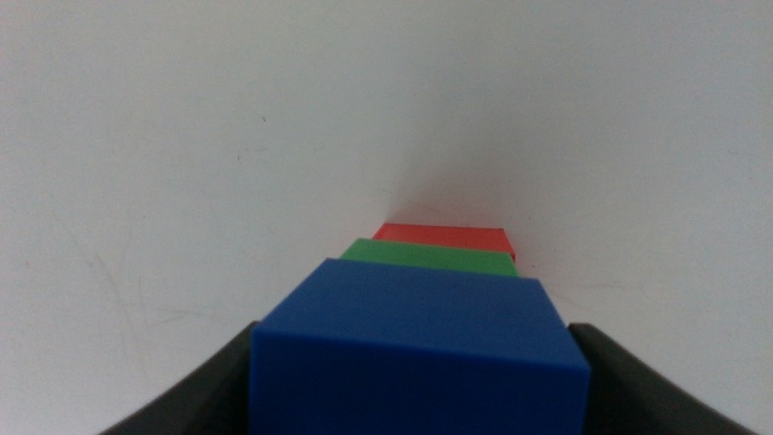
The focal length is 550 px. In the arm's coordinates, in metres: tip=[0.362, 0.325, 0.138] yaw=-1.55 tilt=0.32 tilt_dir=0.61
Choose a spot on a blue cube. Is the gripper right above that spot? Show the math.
Blue cube: pixel (416, 344)
Spot straight below the gripper: (417, 362)
Error right in the picture ≈ 0.003 m
Error up in the picture ≈ 0.014 m
Picture right, in the arm's axes = (cos(yaw), sin(yaw)) = (cos(-1.55), sin(-1.55)) = (0.021, -1.000)
Picture up, in the arm's axes = (-sin(yaw), cos(yaw)) = (1.000, 0.021)
Move = error right * picture right + error up * picture up = 0.003 * (0.021, -1.000) + 0.014 * (1.000, 0.021) = (0.014, -0.003) m
Goal = tip + move = (0.362, 0.325) + (0.014, -0.003) = (0.376, 0.322) m
Length of the move = sqrt(0.014^2 + (-0.003)^2) = 0.014 m
Lined up (within 0.02 m)? 0.014 < 0.02, so yes
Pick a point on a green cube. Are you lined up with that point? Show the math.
Green cube: pixel (430, 256)
Spot straight below the gripper: (417, 362)
Error right in the picture ≈ -0.004 m
Error up in the picture ≈ 0.013 m
Picture right, in the arm's axes = (cos(yaw), sin(yaw)) = (cos(-1.55), sin(-1.55)) = (0.021, -1.000)
Picture up, in the arm's axes = (-sin(yaw), cos(yaw)) = (1.000, 0.021)
Move = error right * picture right + error up * picture up = -0.004 * (0.021, -1.000) + 0.013 * (1.000, 0.021) = (0.013, 0.004) m
Goal = tip + move = (0.362, 0.325) + (0.013, 0.004) = (0.375, 0.329) m
Length of the move = sqrt(0.013^2 + 0.004^2) = 0.014 m
Lined up (within 0.02 m)? 0.014 < 0.02, so yes
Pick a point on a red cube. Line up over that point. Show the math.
Red cube: pixel (446, 236)
Spot straight below the gripper: (417, 362)
Error right in the picture ≈ -0.001 m
Error up in the picture ≈ 0.015 m
Picture right, in the arm's axes = (cos(yaw), sin(yaw)) = (cos(-1.55), sin(-1.55)) = (0.021, -1.000)
Picture up, in the arm's axes = (-sin(yaw), cos(yaw)) = (1.000, 0.021)
Move = error right * picture right + error up * picture up = -0.001 * (0.021, -1.000) + 0.015 * (1.000, 0.021) = (0.015, 0.001) m
Goal = tip + move = (0.362, 0.325) + (0.015, 0.001) = (0.377, 0.326) m
Length of the move = sqrt(0.015^2 + 0.001^2) = 0.015 m
Already lined up (within 0.02 m)? 0.015 < 0.02, so yes
